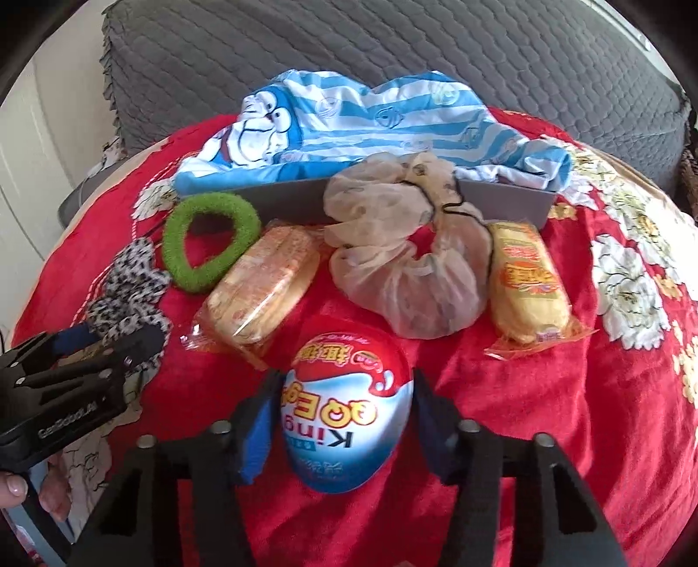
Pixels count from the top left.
**How much distance separates the camera from the surface at column 307, row 499? Tell me briefly.**
The surface at column 307, row 499 sits about 8.8 cm away.

**How much distance separates the camera from the surface at column 117, row 306? Tell me briefly.**
The surface at column 117, row 306 sits about 13.8 cm away.

**How much distance separates the camera from the surface at column 386, row 257? Tell me briefly.**
The surface at column 386, row 257 sits about 12.2 cm away.

**How much distance separates the camera from the surface at column 171, row 318? Tell me briefly.**
The surface at column 171, row 318 sits about 15.5 cm away.

**How much distance separates the camera from the surface at column 258, row 394? Tell me briefly.**
The surface at column 258, row 394 sits about 9.4 cm away.

**How much distance separates the camera from the surface at column 343, row 260? Tell me briefly.**
The surface at column 343, row 260 sits about 12.3 cm away.

**How far do you reckon the surface at column 307, row 499 is from the surface at column 258, row 394? Tell me briefly.**
Estimated: 4.9 cm.

**What's the camera's distance to the surface at column 317, row 369? Tell me briefly.**
Approximately 8.9 cm.

